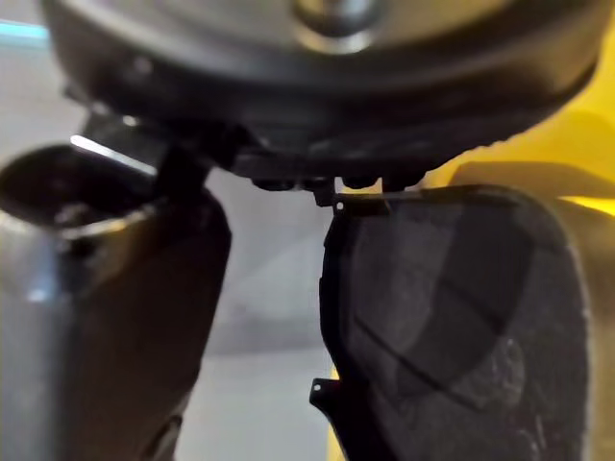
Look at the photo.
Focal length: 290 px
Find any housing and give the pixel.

(452, 327)

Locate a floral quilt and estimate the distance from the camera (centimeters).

I can't spot any floral quilt.

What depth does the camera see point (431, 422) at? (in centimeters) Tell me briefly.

14.5 centimetres, roughly.

